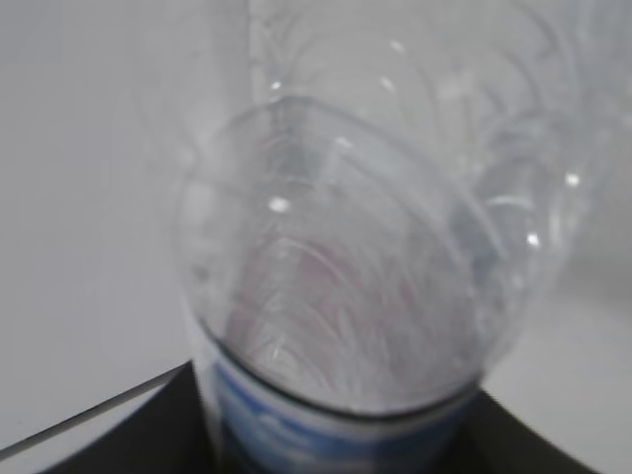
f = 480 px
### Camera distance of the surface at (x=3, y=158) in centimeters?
Its depth is about 29 centimetres.

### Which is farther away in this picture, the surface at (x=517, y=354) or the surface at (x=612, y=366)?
The surface at (x=517, y=354) lies farther out.

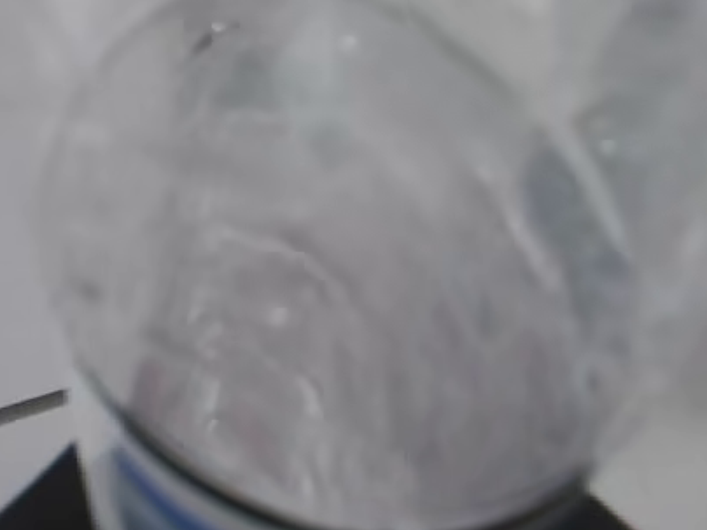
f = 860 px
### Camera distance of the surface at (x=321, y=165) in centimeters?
Its depth is about 26 centimetres.

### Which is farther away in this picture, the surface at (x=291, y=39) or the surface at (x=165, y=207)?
The surface at (x=291, y=39) lies farther out.

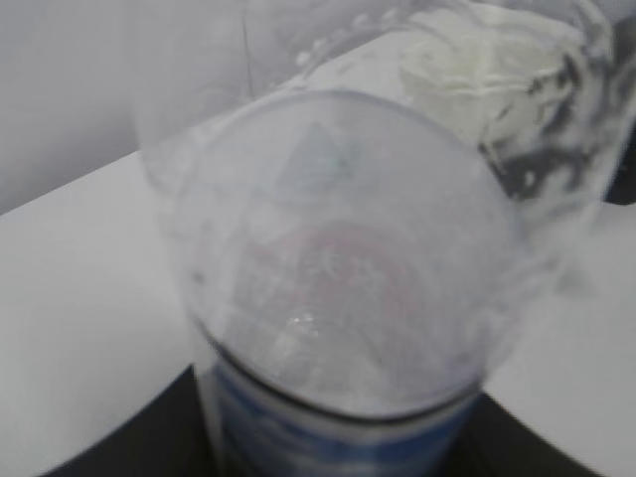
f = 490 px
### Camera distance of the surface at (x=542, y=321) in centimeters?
Its depth is about 25 centimetres.

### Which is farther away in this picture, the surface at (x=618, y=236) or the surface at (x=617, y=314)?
The surface at (x=618, y=236) lies farther out.

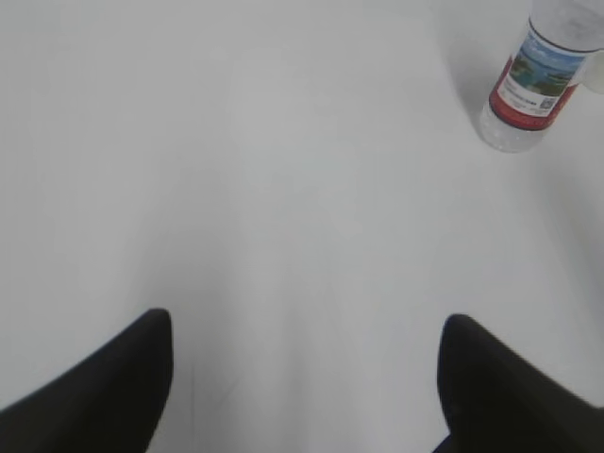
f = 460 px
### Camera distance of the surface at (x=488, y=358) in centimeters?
Its depth is about 9 centimetres.

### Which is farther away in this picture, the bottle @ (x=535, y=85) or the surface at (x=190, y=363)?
The bottle @ (x=535, y=85) lies farther out.

